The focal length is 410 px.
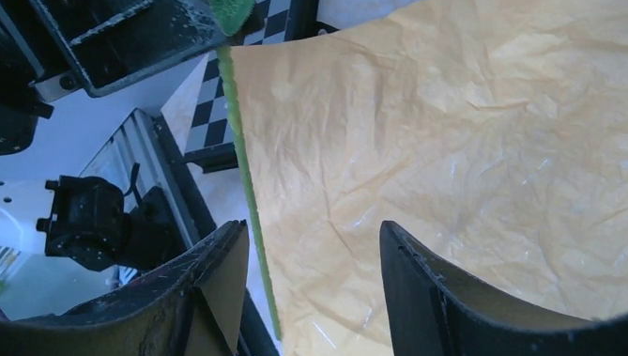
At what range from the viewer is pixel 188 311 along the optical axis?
0.276 ft

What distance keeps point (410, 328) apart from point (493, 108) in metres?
0.289

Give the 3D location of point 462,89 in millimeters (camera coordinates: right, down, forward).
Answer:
(135, -80, 365)

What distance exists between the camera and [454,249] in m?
0.323

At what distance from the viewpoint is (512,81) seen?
343mm

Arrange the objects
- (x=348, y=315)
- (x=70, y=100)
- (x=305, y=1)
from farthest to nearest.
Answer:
(x=70, y=100)
(x=305, y=1)
(x=348, y=315)

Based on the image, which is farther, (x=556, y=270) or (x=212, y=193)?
(x=212, y=193)

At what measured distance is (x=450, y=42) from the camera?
39.0 cm

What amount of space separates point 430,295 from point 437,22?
0.383 meters

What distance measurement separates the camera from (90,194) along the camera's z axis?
440mm

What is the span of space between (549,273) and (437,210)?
9.5 cm

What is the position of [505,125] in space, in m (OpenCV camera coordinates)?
(0.159, -0.044, 0.331)

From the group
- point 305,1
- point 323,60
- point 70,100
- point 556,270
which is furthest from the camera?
point 70,100

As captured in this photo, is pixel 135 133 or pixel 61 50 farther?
pixel 135 133

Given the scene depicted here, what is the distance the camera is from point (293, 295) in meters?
0.390

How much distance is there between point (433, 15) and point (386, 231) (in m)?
0.342

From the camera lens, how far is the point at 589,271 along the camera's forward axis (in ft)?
0.874

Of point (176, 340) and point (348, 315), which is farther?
point (348, 315)

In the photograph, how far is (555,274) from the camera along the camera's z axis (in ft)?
0.910

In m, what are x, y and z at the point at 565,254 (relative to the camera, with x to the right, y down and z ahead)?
(0.176, 0.053, 0.278)

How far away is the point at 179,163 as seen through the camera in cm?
61.1

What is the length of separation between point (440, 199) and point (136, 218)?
1.178ft

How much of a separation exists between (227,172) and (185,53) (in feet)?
1.249
